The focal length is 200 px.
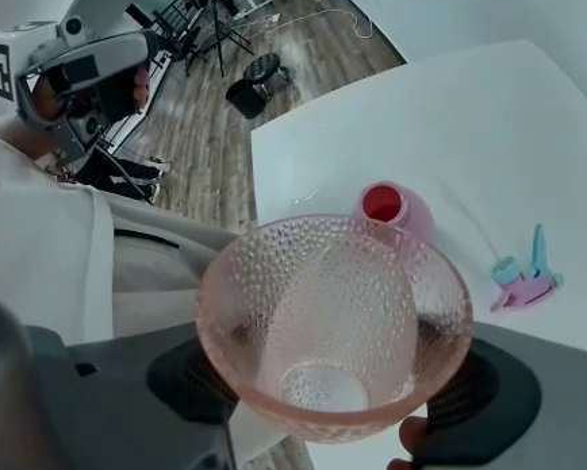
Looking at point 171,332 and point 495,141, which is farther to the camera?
point 495,141

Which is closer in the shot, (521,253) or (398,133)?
(521,253)

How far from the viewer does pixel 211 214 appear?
5.225 ft

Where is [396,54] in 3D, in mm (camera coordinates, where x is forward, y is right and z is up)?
(1011, 681, 1282)

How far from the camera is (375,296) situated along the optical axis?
9.3 centimetres

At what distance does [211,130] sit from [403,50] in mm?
1784

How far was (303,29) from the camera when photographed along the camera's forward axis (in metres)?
1.618

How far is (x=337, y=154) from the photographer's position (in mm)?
281

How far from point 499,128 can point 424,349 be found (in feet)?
0.986

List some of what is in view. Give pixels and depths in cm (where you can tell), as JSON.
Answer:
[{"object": "container", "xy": [392, 207], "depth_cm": 9.9}, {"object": "pink dimpled glass cup", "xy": [333, 326]}, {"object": "white table", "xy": [515, 130], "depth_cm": 15.3}]

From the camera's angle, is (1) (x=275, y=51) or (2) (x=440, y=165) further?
(1) (x=275, y=51)

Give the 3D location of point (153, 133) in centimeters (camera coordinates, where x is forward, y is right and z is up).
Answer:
(265.9, -215.3, 144.8)

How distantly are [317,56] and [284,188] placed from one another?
186.8 cm

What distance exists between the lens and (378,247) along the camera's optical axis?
94 mm

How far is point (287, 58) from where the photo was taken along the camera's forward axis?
159.5 cm

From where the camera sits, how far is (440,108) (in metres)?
0.212

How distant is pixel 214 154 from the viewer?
1737 mm

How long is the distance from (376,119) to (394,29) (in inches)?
53.91
